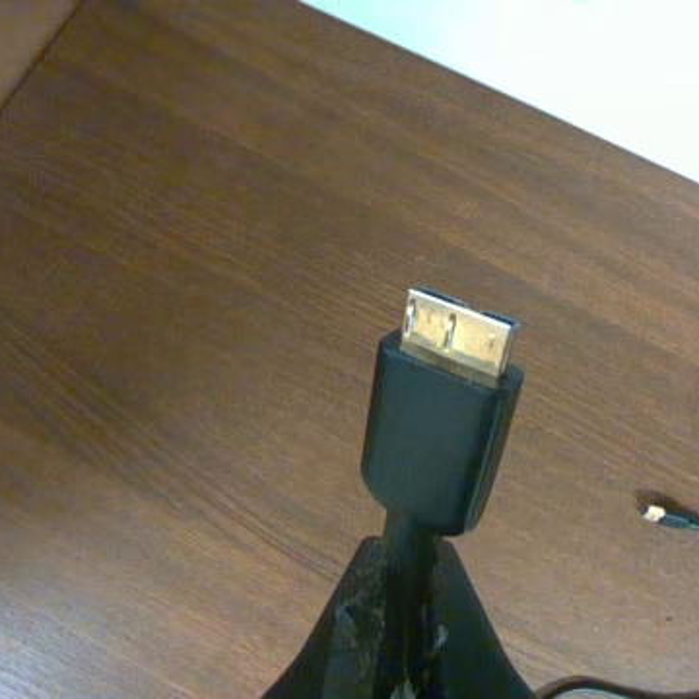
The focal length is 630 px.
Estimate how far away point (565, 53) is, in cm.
47.6
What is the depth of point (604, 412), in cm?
48.3
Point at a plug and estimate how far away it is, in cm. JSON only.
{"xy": [445, 395], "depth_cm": 7.9}
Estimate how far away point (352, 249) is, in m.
0.51
